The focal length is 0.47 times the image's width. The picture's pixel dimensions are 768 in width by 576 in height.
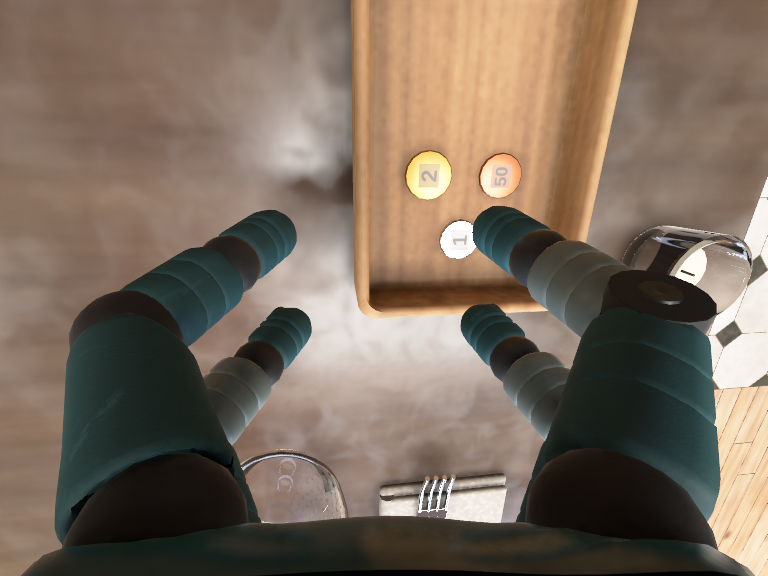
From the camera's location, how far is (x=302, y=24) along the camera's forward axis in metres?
0.17

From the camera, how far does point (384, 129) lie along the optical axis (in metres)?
0.19

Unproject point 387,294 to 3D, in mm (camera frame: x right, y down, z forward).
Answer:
(2, 4, 212)

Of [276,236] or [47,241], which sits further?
[47,241]

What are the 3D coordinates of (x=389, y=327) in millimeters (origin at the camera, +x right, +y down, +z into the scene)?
(3, 25, 237)

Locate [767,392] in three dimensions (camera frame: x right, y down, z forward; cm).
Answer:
(142.5, 38.8, 139.5)

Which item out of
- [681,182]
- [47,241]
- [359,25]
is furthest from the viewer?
[681,182]

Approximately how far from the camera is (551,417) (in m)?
0.10

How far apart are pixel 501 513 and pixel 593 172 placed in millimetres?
263

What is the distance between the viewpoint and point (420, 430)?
0.27 m

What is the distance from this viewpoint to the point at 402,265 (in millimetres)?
217

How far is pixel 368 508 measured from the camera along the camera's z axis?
11.51 inches

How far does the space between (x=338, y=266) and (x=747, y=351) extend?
67.11 inches

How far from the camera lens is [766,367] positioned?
1.35m

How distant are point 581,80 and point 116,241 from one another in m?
0.25

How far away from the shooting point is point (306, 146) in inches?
7.60

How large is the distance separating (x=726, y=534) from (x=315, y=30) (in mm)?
2515

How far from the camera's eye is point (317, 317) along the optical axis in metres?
0.23

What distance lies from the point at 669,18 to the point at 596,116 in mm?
76

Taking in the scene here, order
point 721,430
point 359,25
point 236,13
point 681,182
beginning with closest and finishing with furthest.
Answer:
1. point 359,25
2. point 236,13
3. point 681,182
4. point 721,430

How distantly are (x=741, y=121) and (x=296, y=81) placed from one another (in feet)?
0.83

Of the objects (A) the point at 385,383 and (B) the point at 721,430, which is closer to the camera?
(A) the point at 385,383

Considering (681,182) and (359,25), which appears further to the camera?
(681,182)
